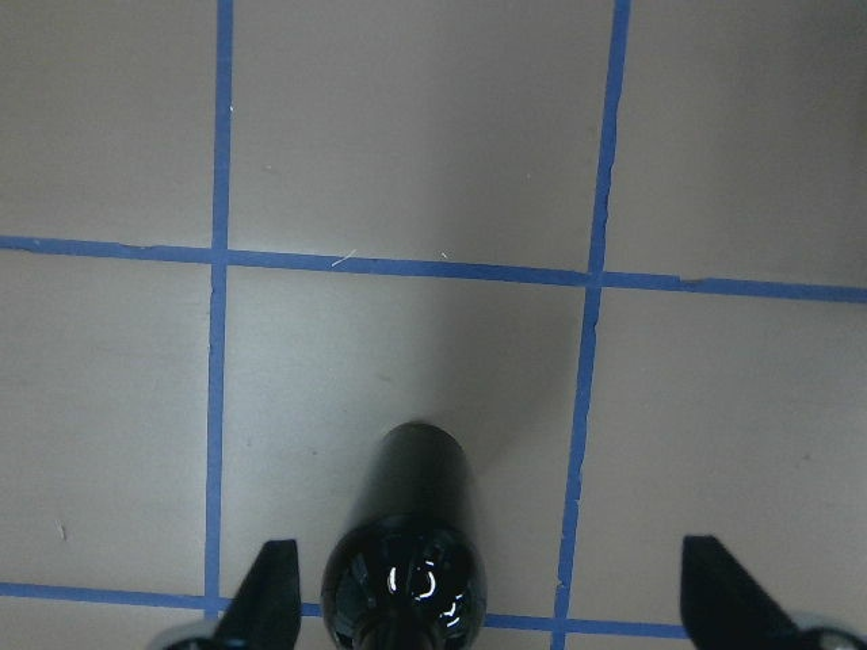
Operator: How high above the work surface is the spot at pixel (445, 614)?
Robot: 6.8 in
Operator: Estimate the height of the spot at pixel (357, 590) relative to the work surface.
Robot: 6.5 in
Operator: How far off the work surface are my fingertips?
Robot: 9.9 in
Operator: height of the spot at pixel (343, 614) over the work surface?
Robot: 6.6 in
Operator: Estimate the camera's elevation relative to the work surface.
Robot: 15.9 in
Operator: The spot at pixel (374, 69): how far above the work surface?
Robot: 0.0 in
